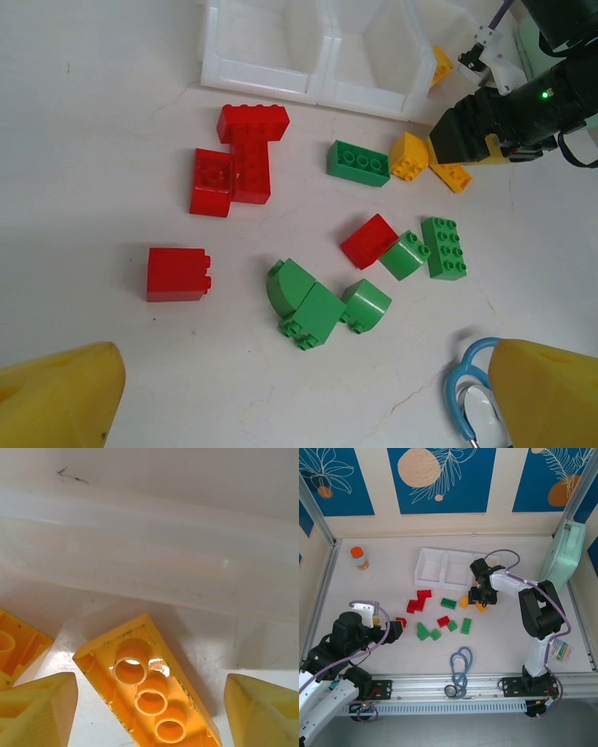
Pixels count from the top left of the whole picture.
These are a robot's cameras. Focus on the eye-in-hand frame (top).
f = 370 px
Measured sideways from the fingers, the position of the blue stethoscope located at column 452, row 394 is 133 millimetres to the right.
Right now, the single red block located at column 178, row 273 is 183 millimetres from the gripper tips.
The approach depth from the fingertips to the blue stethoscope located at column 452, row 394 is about 156 millimetres.
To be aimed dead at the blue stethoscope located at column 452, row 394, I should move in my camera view down.
